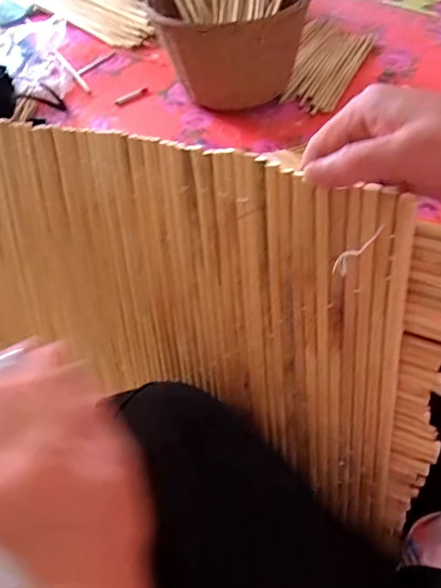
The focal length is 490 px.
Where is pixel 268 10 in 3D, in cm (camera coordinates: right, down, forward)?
(11.1, -65.6, 109.8)

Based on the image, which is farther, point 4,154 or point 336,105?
point 336,105

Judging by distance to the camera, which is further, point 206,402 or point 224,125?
point 224,125

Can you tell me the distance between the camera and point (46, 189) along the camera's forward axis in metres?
0.450

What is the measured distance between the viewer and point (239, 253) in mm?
345

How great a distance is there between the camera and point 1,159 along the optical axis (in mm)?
475

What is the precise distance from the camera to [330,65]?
1.415 m

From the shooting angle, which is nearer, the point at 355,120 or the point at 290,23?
the point at 355,120

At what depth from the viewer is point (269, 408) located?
0.410 m

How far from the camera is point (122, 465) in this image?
10.21 inches

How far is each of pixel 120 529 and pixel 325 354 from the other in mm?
170

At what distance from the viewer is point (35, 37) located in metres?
1.306

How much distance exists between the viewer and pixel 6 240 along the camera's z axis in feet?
1.742

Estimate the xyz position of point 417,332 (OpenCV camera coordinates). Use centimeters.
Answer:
(11.9, 2.3, 30.4)

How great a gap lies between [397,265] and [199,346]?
19.4 centimetres

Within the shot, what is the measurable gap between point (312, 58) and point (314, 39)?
5.8 cm

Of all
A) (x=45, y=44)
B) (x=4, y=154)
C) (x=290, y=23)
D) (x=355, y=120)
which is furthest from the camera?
(x=45, y=44)

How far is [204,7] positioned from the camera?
1194mm

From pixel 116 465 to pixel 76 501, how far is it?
2.5 cm

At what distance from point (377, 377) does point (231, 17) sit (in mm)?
1179

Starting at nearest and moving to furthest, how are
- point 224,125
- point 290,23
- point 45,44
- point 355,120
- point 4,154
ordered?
point 355,120 → point 4,154 → point 290,23 → point 224,125 → point 45,44

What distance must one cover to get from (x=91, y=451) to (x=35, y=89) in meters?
1.189

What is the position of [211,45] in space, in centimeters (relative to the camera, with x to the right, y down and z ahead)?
(-1.9, -53.7, 102.8)
